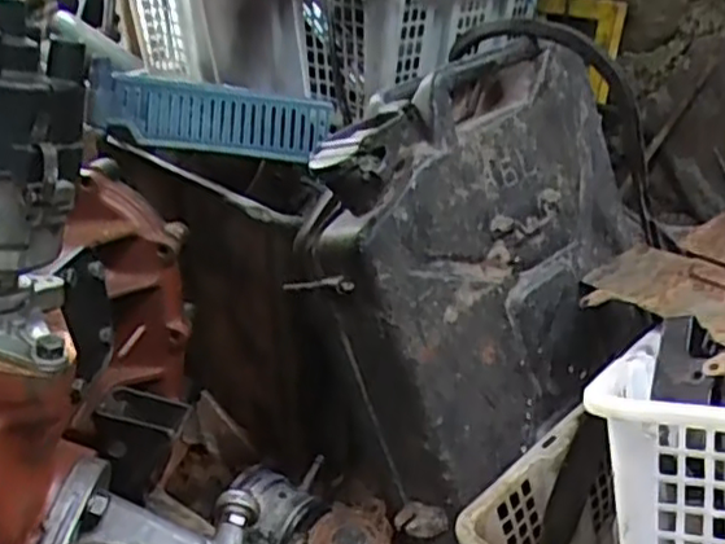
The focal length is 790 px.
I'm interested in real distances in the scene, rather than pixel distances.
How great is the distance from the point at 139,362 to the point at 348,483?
34.8 centimetres

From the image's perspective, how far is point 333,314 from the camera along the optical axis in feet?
2.145

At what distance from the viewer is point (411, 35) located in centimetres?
82.3

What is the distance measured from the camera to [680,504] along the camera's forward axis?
0.438 metres

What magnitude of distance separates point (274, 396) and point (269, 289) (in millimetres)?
139

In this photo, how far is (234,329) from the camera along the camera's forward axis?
88.9cm

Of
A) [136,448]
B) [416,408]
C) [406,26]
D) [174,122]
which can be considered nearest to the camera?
[136,448]

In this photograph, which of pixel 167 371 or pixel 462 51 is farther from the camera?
pixel 462 51

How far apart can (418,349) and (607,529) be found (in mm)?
275

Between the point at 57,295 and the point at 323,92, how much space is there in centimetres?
51.0

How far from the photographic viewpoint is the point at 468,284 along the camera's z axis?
0.648 m

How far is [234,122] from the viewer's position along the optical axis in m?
0.742

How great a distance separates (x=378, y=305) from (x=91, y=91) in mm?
318

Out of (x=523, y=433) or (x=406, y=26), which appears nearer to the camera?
(x=523, y=433)

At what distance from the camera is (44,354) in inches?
14.41

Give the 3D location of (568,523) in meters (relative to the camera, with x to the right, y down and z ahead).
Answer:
(0.168, 0.206, 0.639)

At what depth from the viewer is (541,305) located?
0.692 metres

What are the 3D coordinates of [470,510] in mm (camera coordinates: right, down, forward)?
(84, 186, 609)

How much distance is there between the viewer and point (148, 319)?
62.0cm

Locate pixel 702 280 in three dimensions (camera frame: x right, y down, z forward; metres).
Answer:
(0.269, 0.007, 0.622)

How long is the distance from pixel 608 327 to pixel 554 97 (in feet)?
0.710

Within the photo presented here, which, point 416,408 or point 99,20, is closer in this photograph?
point 416,408

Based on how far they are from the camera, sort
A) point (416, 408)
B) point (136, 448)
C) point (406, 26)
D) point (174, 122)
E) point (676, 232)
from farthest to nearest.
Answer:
point (676, 232) → point (406, 26) → point (174, 122) → point (416, 408) → point (136, 448)
